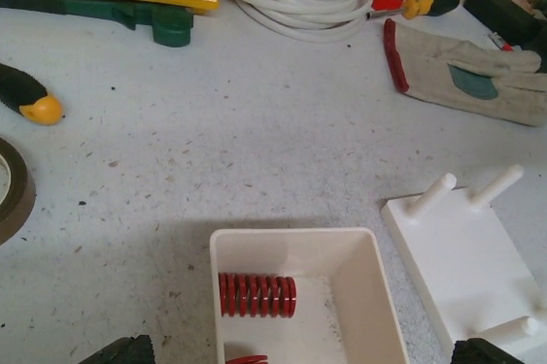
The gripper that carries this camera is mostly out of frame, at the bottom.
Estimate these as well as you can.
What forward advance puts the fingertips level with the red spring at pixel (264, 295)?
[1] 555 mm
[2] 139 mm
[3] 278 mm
[2] 139 mm
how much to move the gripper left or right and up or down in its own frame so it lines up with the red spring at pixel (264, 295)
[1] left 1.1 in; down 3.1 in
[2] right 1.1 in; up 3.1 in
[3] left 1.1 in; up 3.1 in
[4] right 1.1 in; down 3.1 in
[1] left 1.1 in; down 3.1 in
